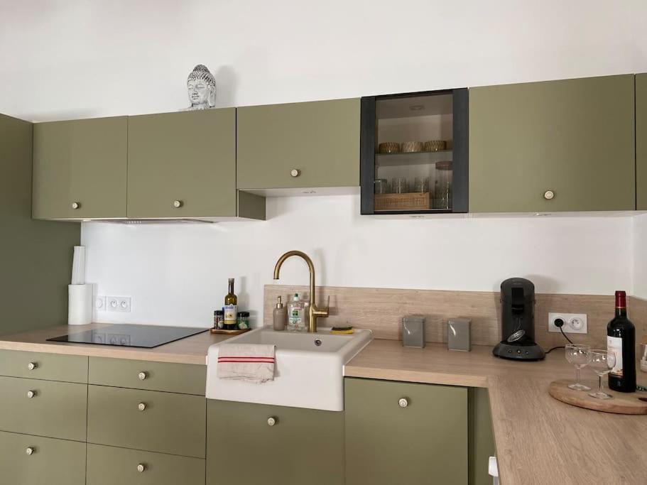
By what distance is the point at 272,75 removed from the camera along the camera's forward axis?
2576mm

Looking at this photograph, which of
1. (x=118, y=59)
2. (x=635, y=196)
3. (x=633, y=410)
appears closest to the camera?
(x=633, y=410)

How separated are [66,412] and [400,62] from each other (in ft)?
7.54

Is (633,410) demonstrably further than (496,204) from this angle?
No

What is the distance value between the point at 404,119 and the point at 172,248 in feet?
4.85

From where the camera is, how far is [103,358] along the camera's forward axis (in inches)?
82.8

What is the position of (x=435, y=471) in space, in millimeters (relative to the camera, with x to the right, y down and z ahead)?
(399, 821, 1701)

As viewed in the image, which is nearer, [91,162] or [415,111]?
[415,111]

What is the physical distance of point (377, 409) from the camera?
1756 millimetres

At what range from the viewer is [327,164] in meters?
2.11

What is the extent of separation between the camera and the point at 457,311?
7.38 ft

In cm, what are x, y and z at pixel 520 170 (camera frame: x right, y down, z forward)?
(78, -29, 189)

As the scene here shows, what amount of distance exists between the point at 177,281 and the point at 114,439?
2.92 feet

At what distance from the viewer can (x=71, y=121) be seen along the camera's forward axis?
249cm

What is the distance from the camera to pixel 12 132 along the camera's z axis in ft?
7.89

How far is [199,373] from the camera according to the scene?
197 cm

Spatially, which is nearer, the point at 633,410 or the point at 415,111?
the point at 633,410

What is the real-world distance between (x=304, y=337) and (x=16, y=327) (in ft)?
4.90

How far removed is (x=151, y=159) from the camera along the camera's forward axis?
2348 mm

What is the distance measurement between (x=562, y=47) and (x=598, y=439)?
1.79m

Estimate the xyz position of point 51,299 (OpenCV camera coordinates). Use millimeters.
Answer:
(-1522, 318, 2658)

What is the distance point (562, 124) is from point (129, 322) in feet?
8.00

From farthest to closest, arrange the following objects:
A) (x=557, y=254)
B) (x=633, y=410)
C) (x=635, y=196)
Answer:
1. (x=557, y=254)
2. (x=635, y=196)
3. (x=633, y=410)
